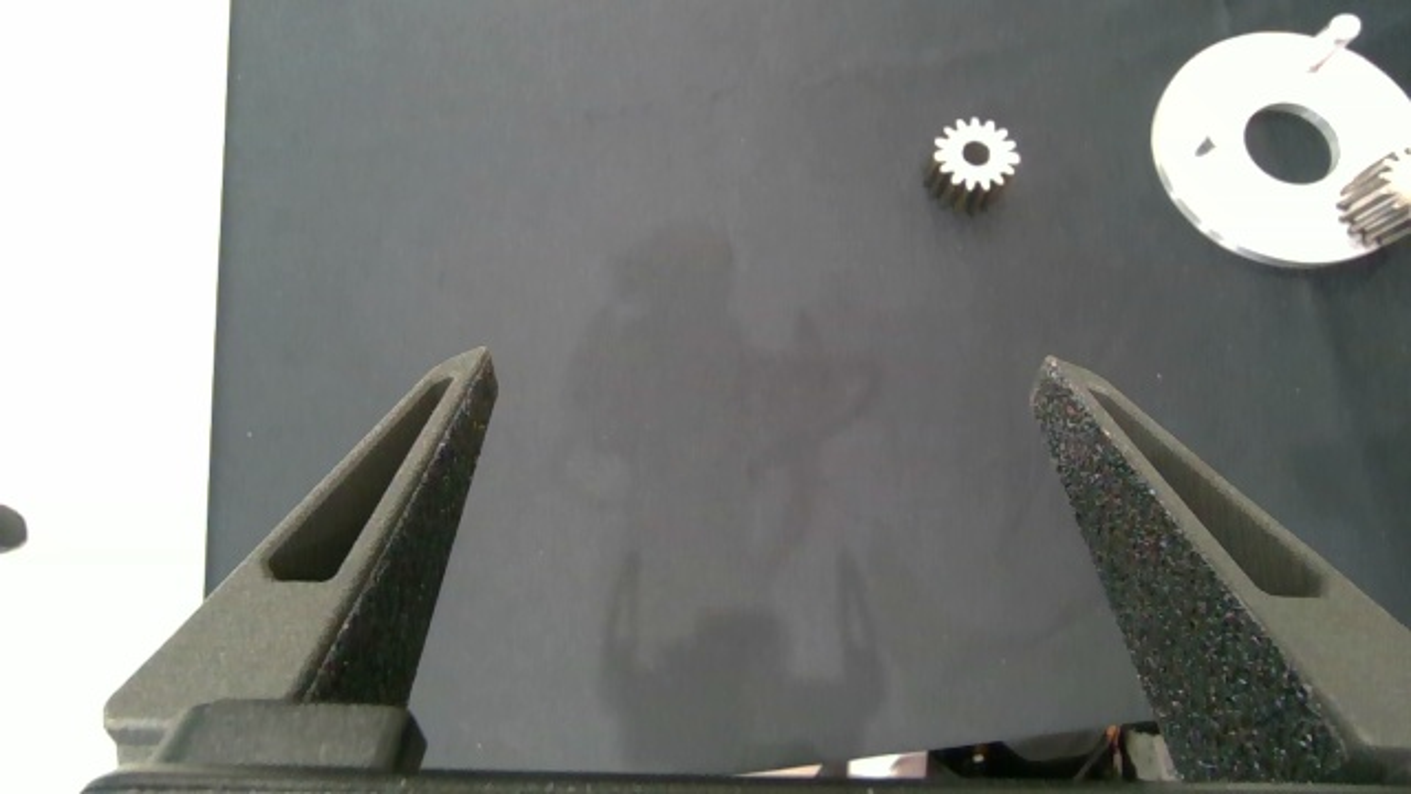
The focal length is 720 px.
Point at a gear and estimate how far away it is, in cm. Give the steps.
Location: (977, 157)
Edge pixels: (944, 202), (995, 125)
Size in the image = √((995 - 944)² + (202 - 125)²) = 92 px
Real size ≈ 4.5 cm
Distance from the camera = focal length · real size / size in the image = 720 · 4.5 / 92 = 35.2 cm
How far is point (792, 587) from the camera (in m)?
0.342
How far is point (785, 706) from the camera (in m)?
0.329
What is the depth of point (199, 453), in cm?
36.5
